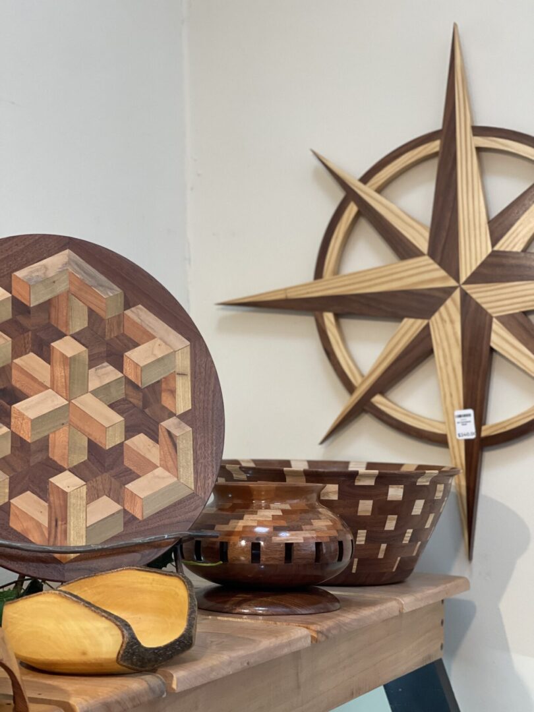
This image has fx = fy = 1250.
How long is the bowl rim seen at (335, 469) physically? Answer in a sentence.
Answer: I make the bowl rim seen at (335, 469) about 0.34 m.
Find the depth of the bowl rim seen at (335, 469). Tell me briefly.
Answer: Close to 1.85 m.
